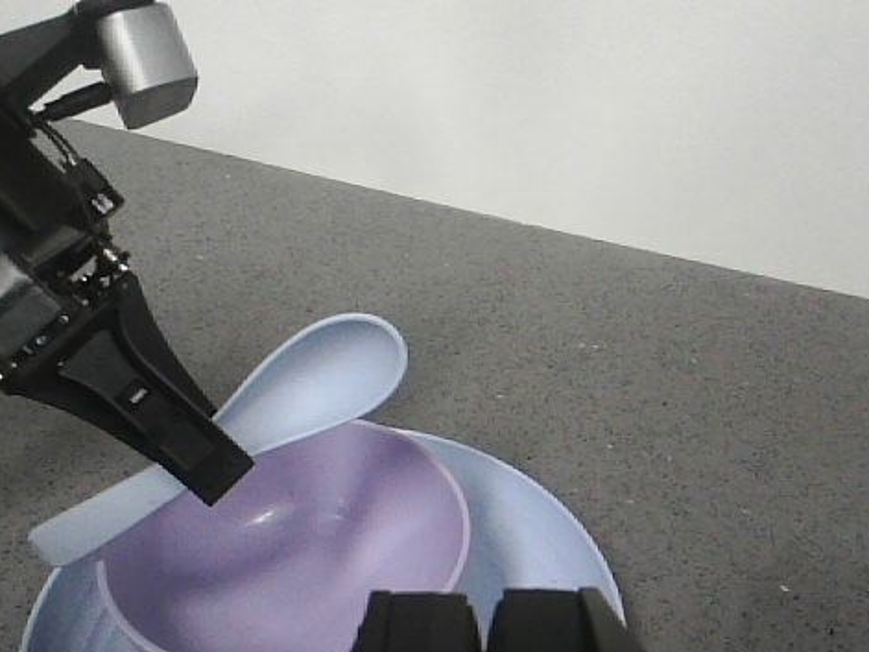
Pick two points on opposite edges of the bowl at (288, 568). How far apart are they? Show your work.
True size ~ 13.1 cm
Edge pixels: (137, 646), (456, 483)
Apparent size = sqrt((456 - 137)**2 + (646 - 483)**2) = 358 px
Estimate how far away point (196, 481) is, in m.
0.308
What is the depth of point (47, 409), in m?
0.481
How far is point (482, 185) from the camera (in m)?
0.694
